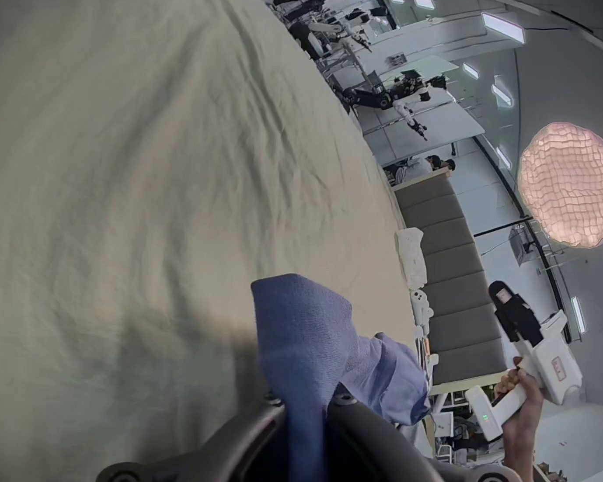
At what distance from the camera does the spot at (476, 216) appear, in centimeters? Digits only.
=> 596.2
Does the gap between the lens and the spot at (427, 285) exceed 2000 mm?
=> No
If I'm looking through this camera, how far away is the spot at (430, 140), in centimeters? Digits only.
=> 273.7
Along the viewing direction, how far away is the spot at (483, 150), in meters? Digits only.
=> 6.613
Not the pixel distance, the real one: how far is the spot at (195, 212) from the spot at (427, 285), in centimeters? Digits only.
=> 119.4
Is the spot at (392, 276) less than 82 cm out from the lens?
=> Yes
